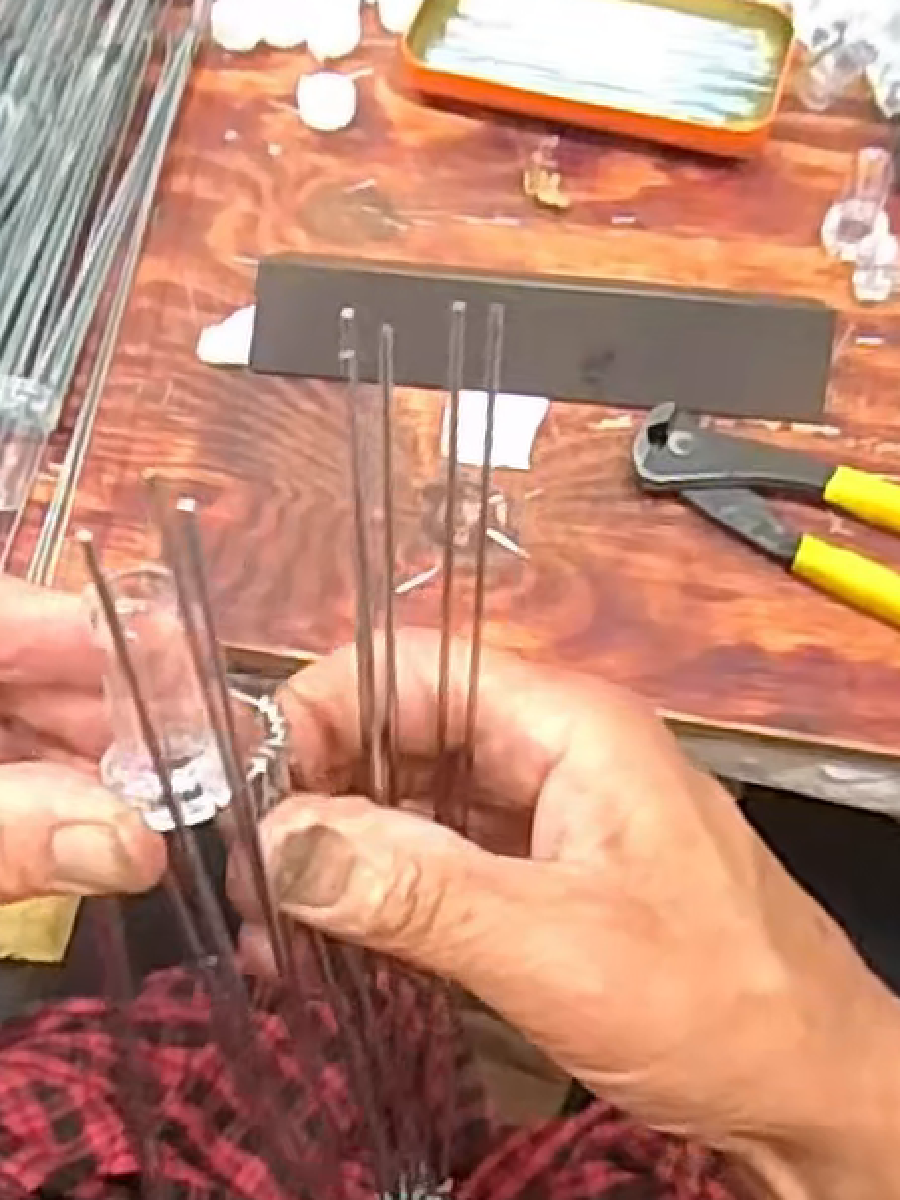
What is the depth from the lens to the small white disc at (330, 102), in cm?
52.0
